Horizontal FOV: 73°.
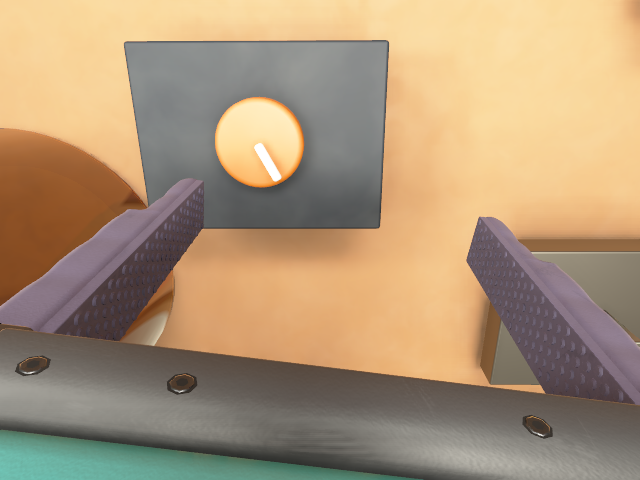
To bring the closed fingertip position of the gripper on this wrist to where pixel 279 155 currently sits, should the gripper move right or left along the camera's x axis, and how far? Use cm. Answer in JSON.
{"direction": "left", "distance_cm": 3.4}

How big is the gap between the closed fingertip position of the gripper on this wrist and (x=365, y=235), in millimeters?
196

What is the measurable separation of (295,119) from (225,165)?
5.3 centimetres

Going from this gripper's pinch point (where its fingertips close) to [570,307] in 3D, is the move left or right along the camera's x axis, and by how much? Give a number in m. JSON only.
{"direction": "right", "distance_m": 0.067}

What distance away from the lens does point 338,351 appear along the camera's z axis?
17.62 inches

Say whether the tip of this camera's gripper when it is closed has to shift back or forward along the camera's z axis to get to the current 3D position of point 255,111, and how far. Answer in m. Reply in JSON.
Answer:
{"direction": "forward", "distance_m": 0.056}

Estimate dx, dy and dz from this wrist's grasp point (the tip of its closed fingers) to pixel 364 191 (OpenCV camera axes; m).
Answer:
(0.021, -0.024, 0.085)

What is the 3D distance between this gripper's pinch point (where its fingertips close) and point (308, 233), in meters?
0.194

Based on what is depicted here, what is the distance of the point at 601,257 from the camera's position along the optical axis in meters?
0.369

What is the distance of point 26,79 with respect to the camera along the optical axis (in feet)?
1.160

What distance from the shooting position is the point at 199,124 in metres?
0.278

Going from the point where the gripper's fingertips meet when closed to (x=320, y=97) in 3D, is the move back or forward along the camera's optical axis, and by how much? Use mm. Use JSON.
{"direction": "forward", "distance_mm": 63}

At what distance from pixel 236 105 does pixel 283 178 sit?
5.2 cm

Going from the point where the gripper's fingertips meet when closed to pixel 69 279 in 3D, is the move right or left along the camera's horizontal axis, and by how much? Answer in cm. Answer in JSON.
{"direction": "left", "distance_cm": 7.4}

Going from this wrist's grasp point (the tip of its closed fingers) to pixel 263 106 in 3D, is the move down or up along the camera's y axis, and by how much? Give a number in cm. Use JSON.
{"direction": "up", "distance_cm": 7.2}

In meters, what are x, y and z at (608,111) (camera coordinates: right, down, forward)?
(0.238, -0.106, 0.360)

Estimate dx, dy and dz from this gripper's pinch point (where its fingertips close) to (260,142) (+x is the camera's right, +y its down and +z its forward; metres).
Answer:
(-0.046, -0.052, 0.063)

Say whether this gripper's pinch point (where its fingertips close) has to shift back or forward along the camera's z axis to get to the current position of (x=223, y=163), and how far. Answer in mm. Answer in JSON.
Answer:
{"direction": "forward", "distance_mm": 68}

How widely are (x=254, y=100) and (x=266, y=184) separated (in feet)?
0.170

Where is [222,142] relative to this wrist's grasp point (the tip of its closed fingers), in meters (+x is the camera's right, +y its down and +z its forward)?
(-0.070, -0.052, 0.063)
